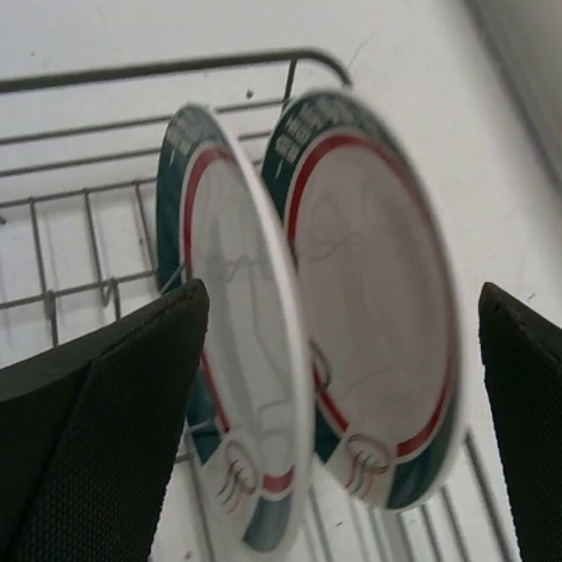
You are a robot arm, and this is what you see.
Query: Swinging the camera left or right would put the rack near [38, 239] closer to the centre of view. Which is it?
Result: Left
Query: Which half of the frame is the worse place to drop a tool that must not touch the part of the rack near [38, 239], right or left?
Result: Left
